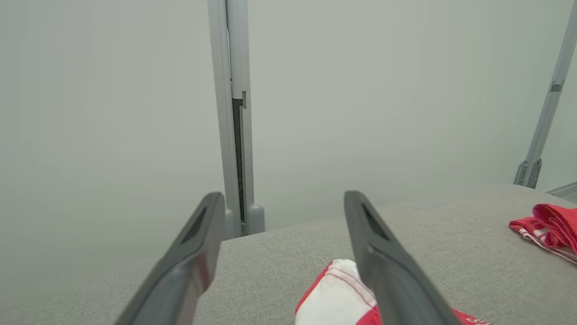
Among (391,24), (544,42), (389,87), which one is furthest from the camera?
(544,42)

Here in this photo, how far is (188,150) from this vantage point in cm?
63.0

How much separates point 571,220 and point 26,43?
80.5cm

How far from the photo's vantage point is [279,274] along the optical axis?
31.5 cm

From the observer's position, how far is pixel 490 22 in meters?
0.798

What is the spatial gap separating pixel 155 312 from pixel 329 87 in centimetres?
67.8

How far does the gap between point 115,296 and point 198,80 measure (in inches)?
16.45

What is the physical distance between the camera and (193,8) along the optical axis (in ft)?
1.797

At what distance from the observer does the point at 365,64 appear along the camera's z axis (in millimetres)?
708

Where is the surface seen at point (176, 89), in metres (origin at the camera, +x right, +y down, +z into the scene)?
(-0.213, -0.139, 0.582)

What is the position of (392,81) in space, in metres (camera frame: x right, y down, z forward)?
(0.259, -0.200, 0.750)

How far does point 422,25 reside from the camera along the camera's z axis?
0.726 metres

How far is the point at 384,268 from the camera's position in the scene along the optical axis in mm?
73

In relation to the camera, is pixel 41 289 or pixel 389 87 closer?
pixel 41 289

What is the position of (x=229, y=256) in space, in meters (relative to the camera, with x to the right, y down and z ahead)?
(-0.071, 0.113, 0.358)

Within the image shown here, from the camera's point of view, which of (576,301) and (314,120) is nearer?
(576,301)

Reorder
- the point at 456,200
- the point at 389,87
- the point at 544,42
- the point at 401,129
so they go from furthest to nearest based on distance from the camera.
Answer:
the point at 544,42
the point at 401,129
the point at 389,87
the point at 456,200

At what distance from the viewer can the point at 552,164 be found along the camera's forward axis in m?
1.114

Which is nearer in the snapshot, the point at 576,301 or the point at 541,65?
the point at 576,301

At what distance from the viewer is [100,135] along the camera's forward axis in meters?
0.558

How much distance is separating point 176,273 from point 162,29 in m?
0.572

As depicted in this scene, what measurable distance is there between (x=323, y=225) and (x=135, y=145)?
1.320 ft

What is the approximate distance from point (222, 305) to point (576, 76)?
1.324m
